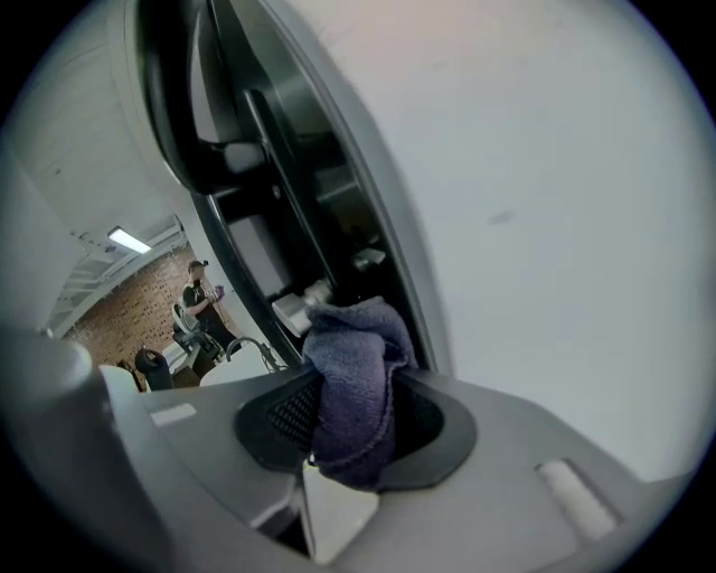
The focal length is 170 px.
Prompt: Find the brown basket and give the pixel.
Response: Not in this picture.

Prompt: Tell me how far into the scene the blue-grey cloth sits, measured from the camera. Report lengths in centimeters. A rough figure will do. Spell it out.
Response: Eight centimetres.

